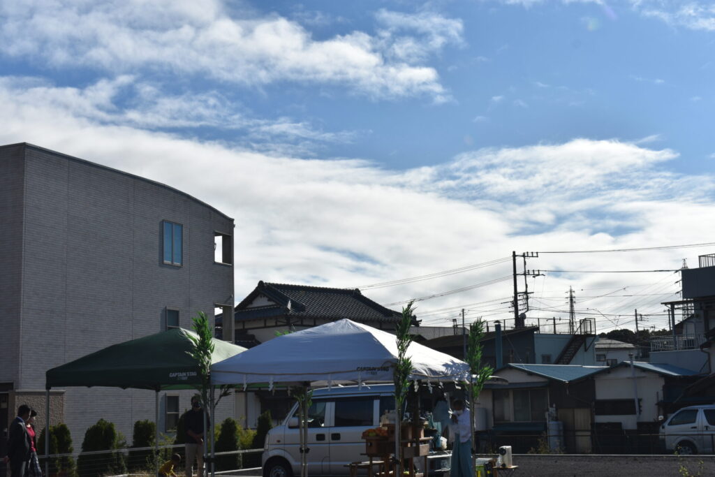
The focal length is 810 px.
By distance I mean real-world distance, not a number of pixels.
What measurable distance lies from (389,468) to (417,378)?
148 cm

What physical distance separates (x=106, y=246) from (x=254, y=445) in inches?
312

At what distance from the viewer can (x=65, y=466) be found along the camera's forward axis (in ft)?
65.8

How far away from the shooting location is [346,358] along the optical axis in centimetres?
1132

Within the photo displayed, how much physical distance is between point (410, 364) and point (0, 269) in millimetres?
15833

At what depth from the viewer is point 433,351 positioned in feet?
43.7

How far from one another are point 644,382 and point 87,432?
21.8m

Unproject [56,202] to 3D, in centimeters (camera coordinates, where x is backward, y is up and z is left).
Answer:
(-2430, 107, 899)

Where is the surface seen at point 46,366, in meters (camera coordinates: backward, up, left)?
(-23.39, -3.68, 8.96)

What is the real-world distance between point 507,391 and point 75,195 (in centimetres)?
2047

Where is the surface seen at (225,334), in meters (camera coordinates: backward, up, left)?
(-32.41, -3.82, 5.25)

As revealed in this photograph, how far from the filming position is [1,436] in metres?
22.5

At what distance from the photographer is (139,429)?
78.9 feet

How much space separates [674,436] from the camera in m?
25.9

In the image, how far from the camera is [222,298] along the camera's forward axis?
31.5m

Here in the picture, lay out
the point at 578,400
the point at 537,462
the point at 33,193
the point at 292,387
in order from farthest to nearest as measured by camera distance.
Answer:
1. the point at 578,400
2. the point at 33,193
3. the point at 537,462
4. the point at 292,387

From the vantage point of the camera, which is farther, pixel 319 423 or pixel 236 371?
pixel 319 423

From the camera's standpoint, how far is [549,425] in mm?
32875

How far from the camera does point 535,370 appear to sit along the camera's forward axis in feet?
117

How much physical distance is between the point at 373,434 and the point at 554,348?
40176 mm

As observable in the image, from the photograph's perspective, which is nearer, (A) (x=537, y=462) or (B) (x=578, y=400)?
(A) (x=537, y=462)

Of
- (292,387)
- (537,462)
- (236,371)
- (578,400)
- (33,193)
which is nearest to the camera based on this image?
(236,371)

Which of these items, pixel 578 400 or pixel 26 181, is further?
pixel 578 400
